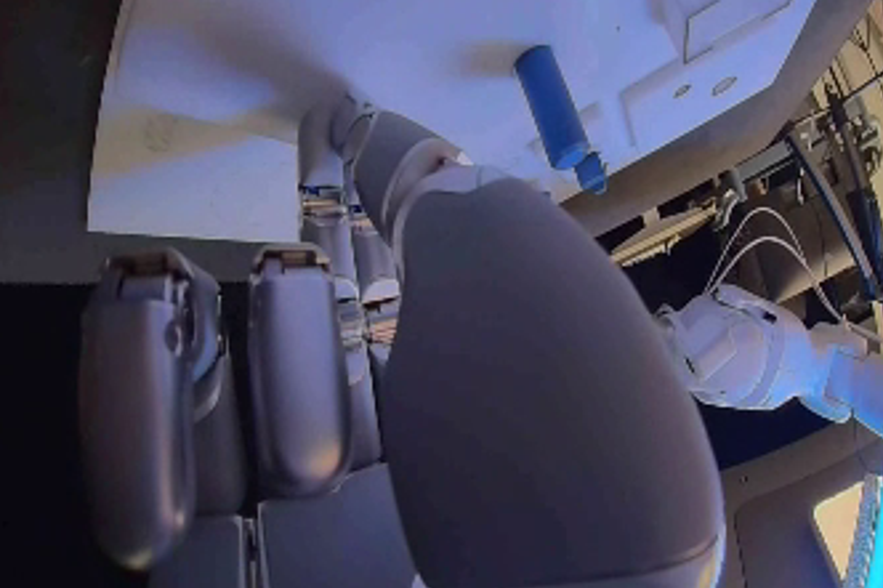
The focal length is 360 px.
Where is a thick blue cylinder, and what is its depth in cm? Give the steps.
Position in the image: (562, 134)
Edge pixels: (531, 48), (574, 165)
Apparent size = √((574 − 531)² + (165 − 48)²) = 125 px
True size ≈ 4.2 cm
Distance = focal length × true size ÷ apparent size = 360 × 4.2 ÷ 125 = 12.1 cm
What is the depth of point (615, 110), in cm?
21.6
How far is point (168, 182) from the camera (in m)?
0.149
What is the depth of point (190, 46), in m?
0.087
